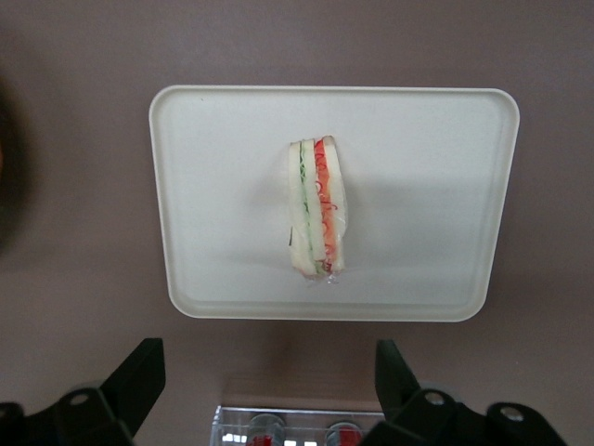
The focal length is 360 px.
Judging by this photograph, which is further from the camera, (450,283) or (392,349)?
(450,283)

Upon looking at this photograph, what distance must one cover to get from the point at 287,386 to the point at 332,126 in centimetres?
33.8

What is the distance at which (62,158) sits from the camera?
0.392 meters

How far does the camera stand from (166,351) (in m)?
0.468

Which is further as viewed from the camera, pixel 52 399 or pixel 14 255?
pixel 52 399

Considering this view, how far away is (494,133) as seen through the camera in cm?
37.2

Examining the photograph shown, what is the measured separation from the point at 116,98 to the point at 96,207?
12.5 cm

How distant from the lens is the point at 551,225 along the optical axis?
0.402 meters

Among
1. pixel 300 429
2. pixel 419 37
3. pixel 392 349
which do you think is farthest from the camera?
pixel 300 429

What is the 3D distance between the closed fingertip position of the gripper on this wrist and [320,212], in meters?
0.189

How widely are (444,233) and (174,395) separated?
41.1 cm

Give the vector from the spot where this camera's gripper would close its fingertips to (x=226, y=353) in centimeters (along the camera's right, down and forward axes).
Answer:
(-8.2, 11.1, 30.4)

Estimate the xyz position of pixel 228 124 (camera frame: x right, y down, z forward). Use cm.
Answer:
(-7.4, -10.8, 37.6)

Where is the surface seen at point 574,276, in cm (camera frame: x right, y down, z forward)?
(32.4, 5.7, 42.1)

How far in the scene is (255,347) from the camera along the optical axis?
1.518 ft

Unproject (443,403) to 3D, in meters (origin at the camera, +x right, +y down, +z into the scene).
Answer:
(0.040, 0.049, 0.100)

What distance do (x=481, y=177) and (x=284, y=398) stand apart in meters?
0.372

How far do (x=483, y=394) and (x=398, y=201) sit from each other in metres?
0.297

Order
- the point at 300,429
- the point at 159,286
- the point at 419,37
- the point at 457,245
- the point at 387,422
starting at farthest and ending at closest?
the point at 300,429 → the point at 159,286 → the point at 457,245 → the point at 419,37 → the point at 387,422

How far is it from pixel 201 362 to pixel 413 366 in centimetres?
27.7

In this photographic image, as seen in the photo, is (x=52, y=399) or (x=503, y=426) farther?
(x=52, y=399)

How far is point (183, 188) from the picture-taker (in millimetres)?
398

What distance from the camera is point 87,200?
407 mm

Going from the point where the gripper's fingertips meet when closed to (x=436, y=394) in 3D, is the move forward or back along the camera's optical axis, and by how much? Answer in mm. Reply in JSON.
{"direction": "back", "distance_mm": 61}

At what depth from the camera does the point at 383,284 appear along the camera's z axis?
0.430m

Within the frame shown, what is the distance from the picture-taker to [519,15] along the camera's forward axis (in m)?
0.339

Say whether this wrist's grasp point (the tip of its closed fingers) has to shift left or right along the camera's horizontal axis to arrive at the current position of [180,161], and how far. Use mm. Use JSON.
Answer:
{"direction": "left", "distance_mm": 117}
